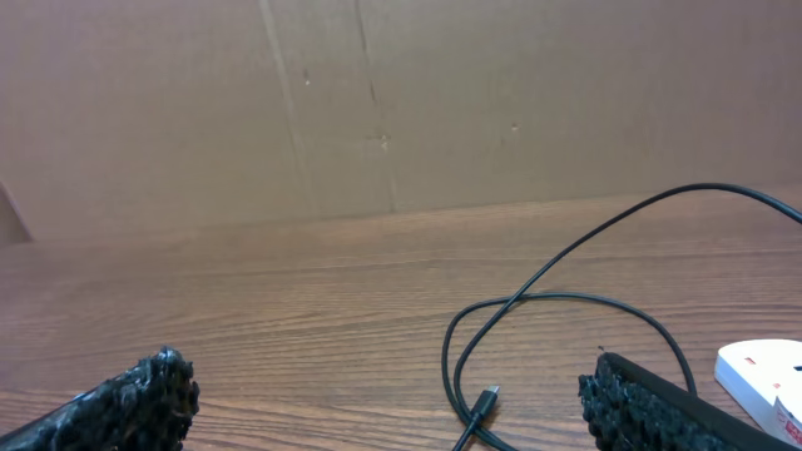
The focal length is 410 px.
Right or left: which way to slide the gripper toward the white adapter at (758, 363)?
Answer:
right
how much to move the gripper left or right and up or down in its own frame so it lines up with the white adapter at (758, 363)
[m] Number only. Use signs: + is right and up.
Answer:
0.237, -0.123
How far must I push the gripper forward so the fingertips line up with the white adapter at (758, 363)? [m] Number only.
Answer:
0.133
